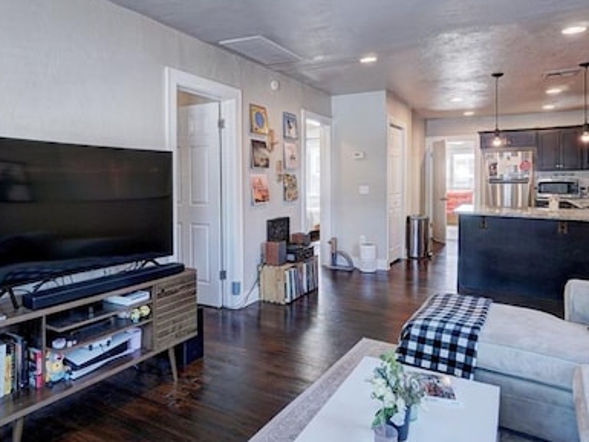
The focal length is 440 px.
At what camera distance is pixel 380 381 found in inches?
62.7

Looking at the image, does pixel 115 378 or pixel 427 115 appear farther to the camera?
pixel 427 115

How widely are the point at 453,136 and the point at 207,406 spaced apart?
797cm

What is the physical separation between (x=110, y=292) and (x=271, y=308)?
233 cm

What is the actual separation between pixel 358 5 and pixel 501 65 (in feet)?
8.21

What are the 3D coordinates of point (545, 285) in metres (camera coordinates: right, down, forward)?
(2.64, 0.66, 5.13)

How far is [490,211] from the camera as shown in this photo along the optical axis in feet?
17.6

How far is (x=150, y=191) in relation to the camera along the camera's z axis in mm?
2840

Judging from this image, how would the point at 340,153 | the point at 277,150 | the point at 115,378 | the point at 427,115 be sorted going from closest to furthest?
the point at 115,378, the point at 277,150, the point at 340,153, the point at 427,115

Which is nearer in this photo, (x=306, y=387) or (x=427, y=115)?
(x=306, y=387)

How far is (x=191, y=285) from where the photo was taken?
2967mm

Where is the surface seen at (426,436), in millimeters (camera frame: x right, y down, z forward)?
(462, 771, 1721)

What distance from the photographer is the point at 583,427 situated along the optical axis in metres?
1.82

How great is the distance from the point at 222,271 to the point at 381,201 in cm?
289

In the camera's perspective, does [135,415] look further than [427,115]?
No

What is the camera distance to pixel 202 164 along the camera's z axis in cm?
433

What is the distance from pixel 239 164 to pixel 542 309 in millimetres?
3396

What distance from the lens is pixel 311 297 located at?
496cm

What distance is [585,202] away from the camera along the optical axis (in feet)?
26.2

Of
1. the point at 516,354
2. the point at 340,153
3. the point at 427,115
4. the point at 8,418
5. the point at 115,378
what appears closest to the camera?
the point at 8,418

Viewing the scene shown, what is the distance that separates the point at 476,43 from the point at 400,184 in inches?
136

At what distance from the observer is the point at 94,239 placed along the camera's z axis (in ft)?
8.07

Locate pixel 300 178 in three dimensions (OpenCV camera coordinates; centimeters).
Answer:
(5, -54, 552)
